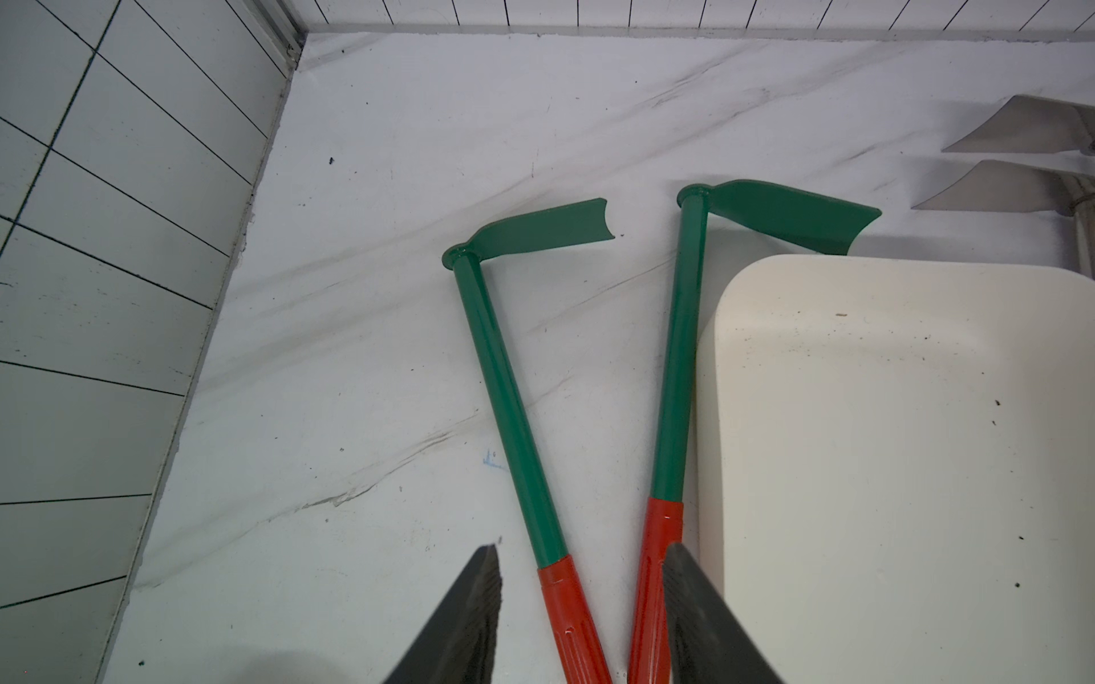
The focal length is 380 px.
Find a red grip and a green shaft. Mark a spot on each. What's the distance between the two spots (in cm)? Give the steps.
Red grip: at (663, 528), depth ~ 24.8 cm
Green shaft: at (530, 483), depth ~ 25.9 cm
Gap across the image ~ 8.9 cm
Depth gap = 25.9 - 24.8 = 1.1 cm
Straight-line distance = sqrt(gap across the image**2 + depth gap**2) = sqrt(8.9**2 + 1.1**2) = 9.0 cm
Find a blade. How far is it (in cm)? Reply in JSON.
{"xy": [819, 222], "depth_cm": 29.0}
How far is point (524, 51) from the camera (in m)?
0.390
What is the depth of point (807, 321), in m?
0.297
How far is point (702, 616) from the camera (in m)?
0.069
